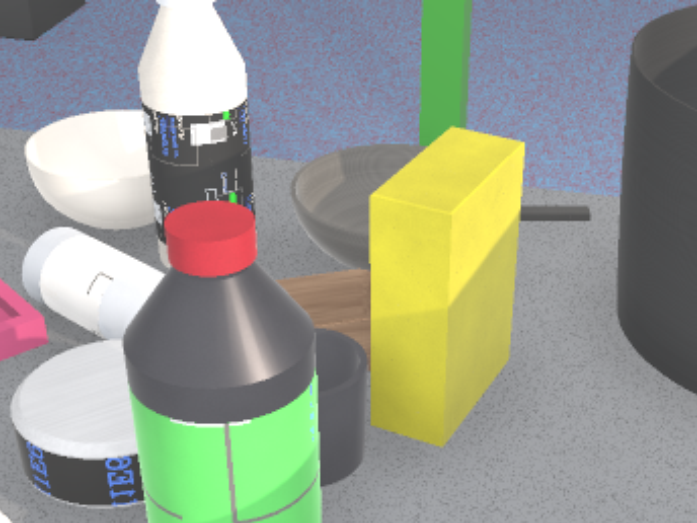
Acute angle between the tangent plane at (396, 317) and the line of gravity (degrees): 0
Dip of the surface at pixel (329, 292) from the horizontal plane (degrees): 90
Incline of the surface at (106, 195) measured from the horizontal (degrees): 84
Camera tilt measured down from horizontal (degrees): 29
